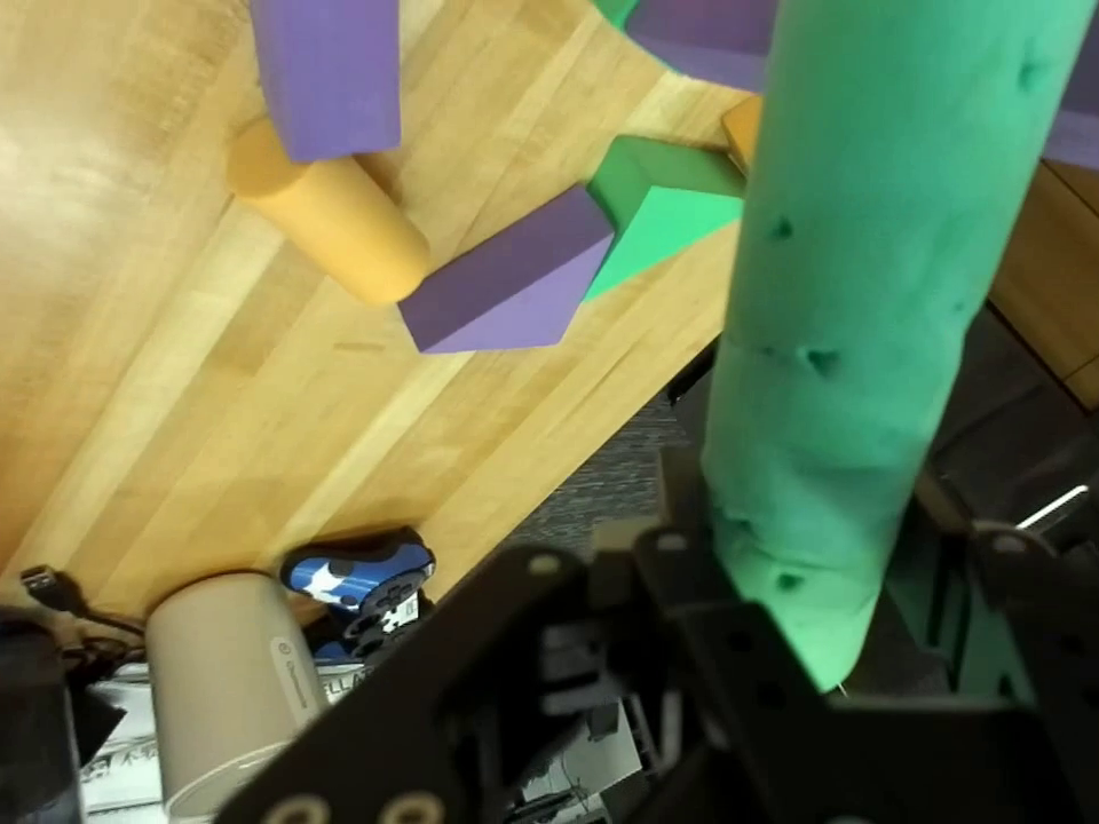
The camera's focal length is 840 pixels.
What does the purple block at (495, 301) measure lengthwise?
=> 4.0in.
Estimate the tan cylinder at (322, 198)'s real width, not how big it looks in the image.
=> 1.4in.
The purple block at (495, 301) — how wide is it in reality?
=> 2.3in.
